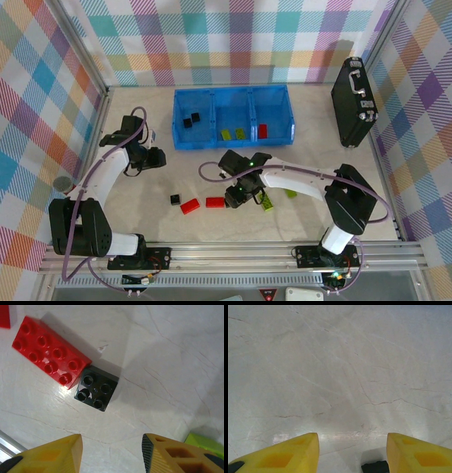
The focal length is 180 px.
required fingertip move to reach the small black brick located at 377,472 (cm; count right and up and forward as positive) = [2.9, -11.1, 6.1]
